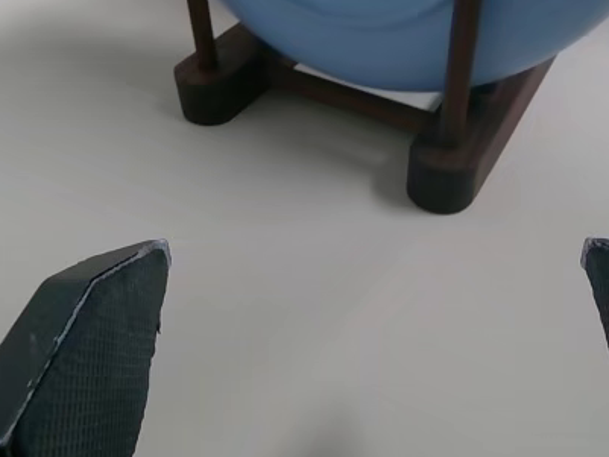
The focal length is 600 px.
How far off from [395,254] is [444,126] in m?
0.045

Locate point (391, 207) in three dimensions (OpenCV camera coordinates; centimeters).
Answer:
(3.0, -0.7, 21.0)

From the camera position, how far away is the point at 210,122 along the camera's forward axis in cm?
24.4

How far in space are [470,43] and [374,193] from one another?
0.210ft

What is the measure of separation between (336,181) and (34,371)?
6.48 inches

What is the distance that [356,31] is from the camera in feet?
0.666

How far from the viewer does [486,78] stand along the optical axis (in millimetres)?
197

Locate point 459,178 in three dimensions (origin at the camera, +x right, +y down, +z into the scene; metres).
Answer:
(0.051, -0.016, 0.195)

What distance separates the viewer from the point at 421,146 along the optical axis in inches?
7.91

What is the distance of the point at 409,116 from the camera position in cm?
22.0

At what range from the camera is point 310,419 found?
151 mm

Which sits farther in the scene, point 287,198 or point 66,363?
point 287,198

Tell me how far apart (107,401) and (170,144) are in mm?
173

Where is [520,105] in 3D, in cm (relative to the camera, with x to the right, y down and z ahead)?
(8.4, -4.8, 22.8)

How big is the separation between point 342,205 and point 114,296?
13.6 cm

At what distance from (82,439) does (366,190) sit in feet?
0.519

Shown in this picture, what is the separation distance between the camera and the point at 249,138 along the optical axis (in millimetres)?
239

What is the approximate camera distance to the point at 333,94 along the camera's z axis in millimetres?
238

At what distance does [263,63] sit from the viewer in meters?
0.252
